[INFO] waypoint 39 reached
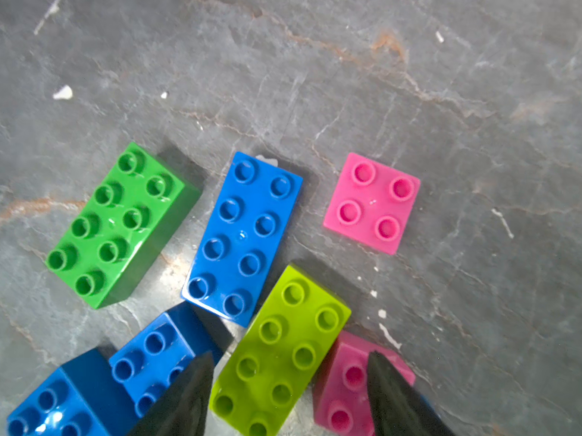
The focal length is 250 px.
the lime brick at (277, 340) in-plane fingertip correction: 0.6 centimeters to the left; 0.3 centimeters up
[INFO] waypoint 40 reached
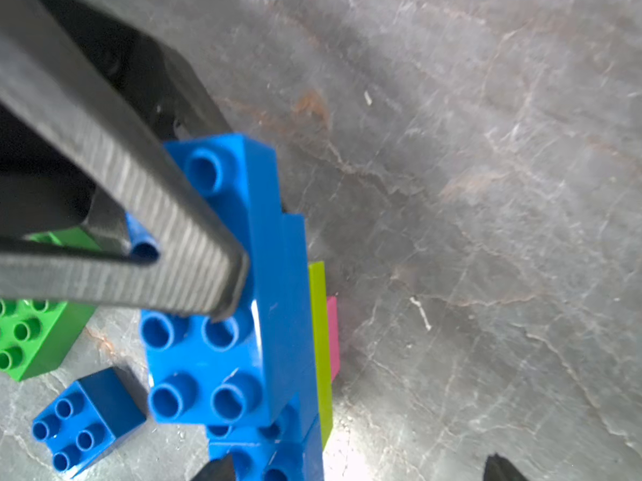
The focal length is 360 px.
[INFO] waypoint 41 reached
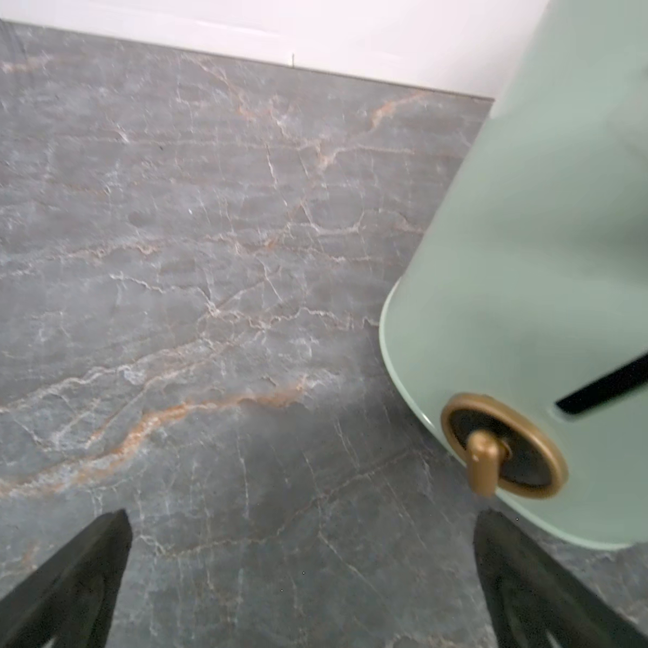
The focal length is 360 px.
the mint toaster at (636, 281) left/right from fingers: 6.2 centimeters to the right
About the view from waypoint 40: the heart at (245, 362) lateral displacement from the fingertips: 2.8 centimeters to the left
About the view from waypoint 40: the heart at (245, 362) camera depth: 8.5 centimeters
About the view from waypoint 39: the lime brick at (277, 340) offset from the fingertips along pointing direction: 0.8 centimeters
